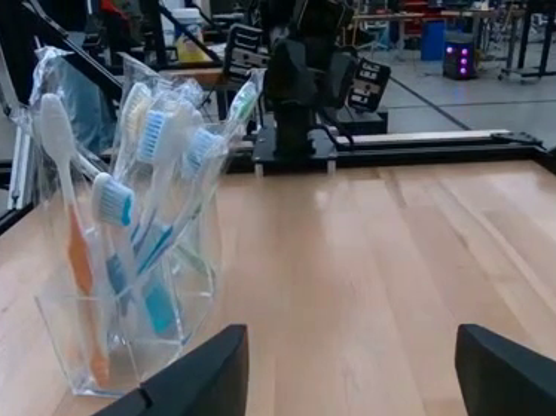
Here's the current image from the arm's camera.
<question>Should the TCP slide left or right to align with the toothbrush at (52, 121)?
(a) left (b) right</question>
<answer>a</answer>
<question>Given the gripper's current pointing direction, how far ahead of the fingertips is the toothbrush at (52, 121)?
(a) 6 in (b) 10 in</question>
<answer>a</answer>
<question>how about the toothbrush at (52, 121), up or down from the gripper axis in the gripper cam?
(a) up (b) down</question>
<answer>a</answer>
